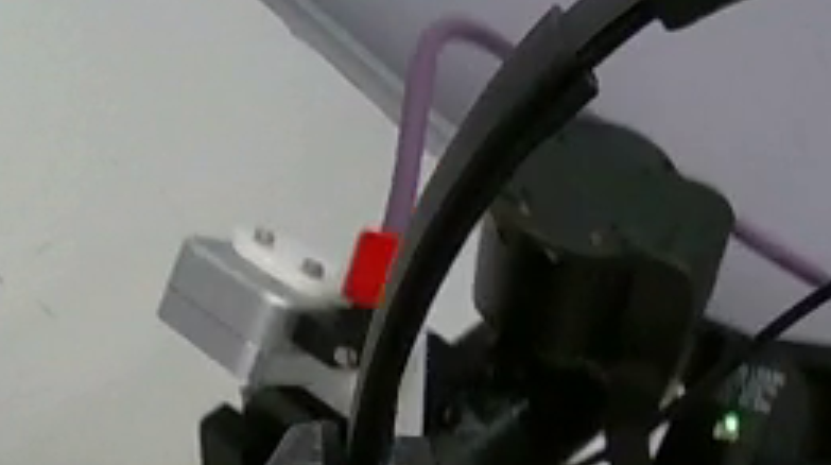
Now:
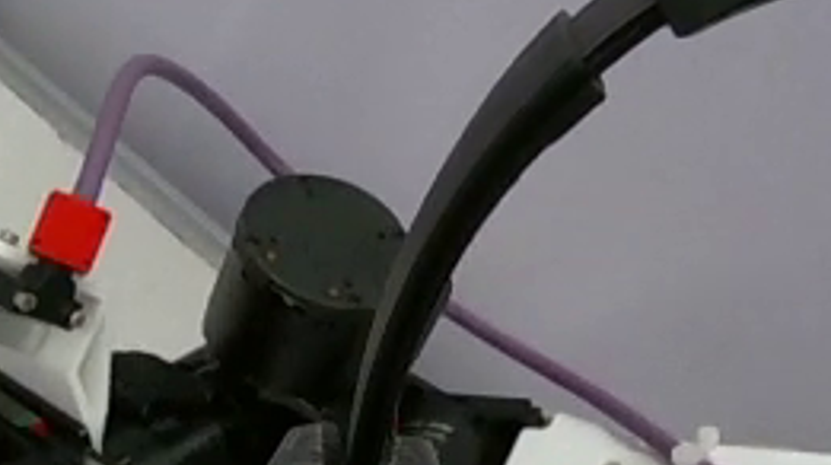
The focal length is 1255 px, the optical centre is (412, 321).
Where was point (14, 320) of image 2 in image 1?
moved
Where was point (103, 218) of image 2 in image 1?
moved
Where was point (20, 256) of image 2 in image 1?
moved
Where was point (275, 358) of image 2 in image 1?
moved
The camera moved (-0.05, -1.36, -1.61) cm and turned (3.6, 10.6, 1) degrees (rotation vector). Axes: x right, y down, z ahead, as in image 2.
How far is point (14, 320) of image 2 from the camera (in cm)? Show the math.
Match in image 1: it moved, so can't triangulate
Depth ~ 34.6 cm
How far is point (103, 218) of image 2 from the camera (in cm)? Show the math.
Match in image 1: it moved, so can't triangulate
Depth ~ 35.2 cm
